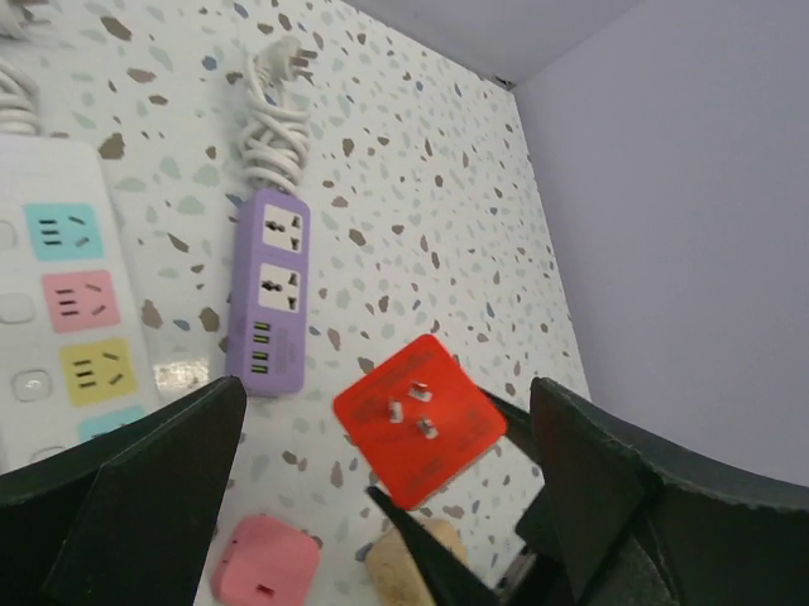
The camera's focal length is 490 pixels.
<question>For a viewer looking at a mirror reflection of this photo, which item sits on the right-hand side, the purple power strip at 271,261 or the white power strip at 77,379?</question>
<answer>the white power strip</answer>
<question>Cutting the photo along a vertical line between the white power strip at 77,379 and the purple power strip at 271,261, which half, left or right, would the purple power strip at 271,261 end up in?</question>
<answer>right</answer>
